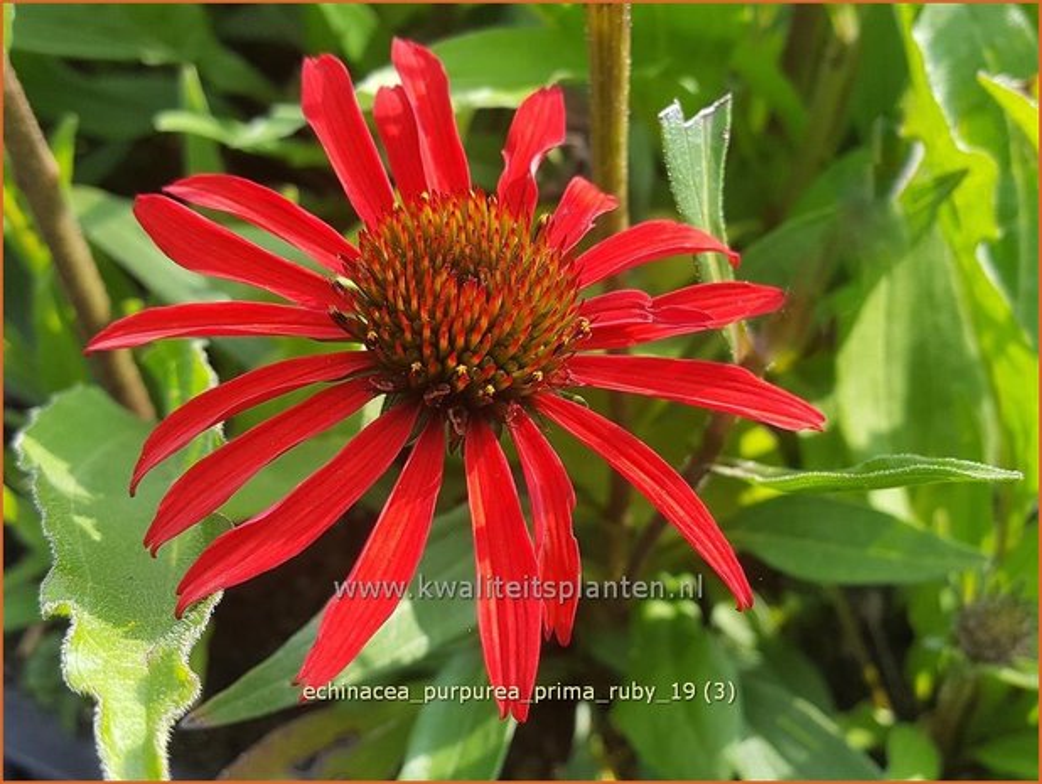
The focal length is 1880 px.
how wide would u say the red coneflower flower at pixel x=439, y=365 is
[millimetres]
About 93 millimetres across.
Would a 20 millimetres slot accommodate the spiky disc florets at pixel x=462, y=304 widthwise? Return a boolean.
False
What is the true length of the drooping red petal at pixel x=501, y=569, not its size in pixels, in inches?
Estimated 1.5 inches.
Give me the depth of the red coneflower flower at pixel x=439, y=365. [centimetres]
I'd estimate 24.1 centimetres.
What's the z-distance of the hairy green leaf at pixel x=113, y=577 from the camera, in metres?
Around 0.228 metres.
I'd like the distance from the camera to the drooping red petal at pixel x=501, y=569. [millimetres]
It's 226 millimetres away.
